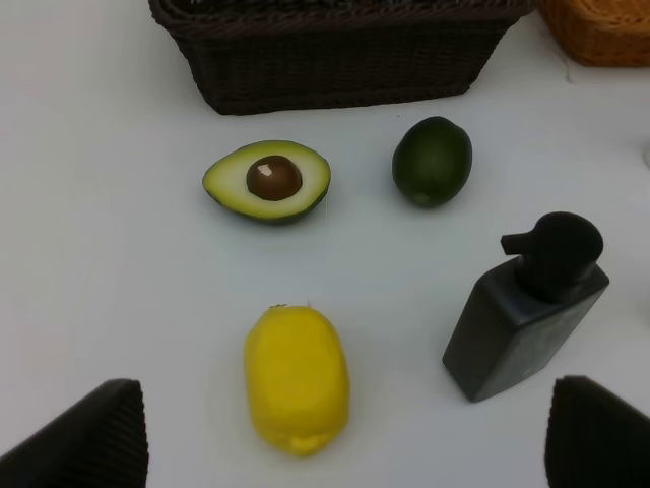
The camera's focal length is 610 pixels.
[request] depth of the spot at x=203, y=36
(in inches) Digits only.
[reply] 17.7
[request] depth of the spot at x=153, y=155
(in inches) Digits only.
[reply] 19.9
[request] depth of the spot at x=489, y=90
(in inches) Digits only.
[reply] 22.6
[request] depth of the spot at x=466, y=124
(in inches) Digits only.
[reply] 21.5
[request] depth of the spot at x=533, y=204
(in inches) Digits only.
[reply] 19.5
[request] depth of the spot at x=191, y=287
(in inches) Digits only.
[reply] 17.0
